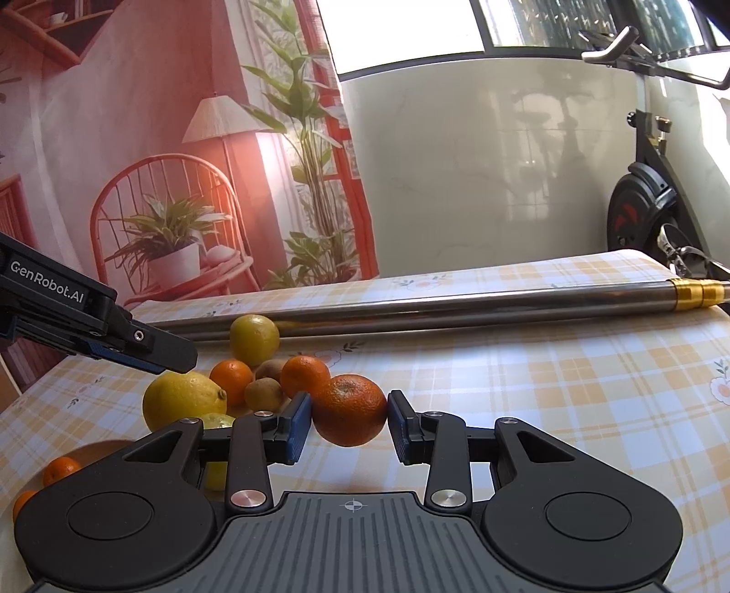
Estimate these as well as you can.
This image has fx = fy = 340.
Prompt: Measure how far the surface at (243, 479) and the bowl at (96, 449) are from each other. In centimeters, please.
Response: Roughly 21.2 cm

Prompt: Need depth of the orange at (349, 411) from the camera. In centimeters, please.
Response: Roughly 12.8 cm

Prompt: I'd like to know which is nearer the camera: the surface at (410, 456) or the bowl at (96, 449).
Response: The surface at (410, 456)

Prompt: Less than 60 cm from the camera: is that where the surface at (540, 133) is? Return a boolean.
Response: False

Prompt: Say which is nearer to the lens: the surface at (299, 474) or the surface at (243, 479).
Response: The surface at (243, 479)

